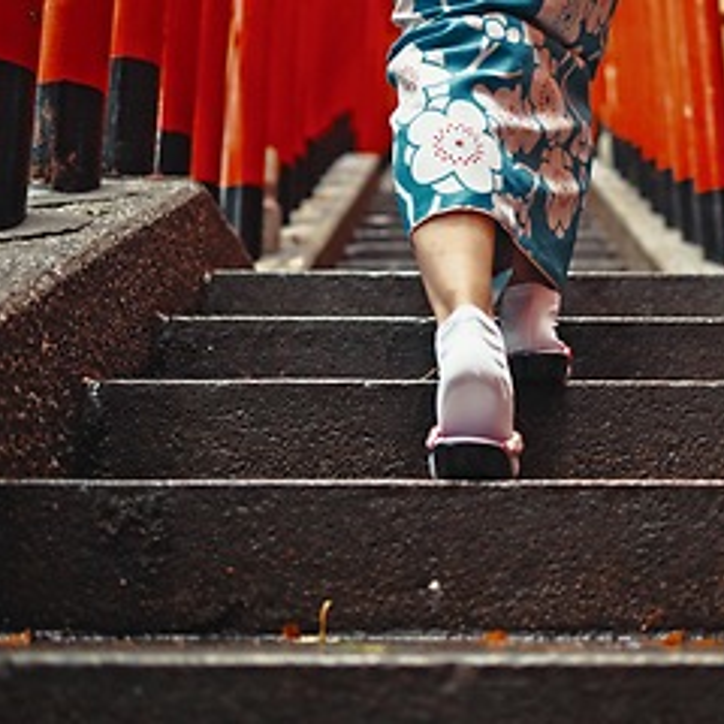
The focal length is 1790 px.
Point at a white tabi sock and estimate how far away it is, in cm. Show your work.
Location: (472, 378)
Opposite edges: (463, 306), (484, 438)
Apparent size = √((484 - 463)² + (438 - 306)²) = 134 px
True size ≈ 13.1 cm
Depth = focal length · true size / apparent size = 1790 · 13.1 / 134 = 175.0 cm
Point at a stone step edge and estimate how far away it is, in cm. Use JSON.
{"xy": [514, 487], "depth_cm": 172.3}
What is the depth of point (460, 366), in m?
1.733
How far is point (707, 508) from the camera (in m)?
1.723
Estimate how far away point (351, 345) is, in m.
2.248
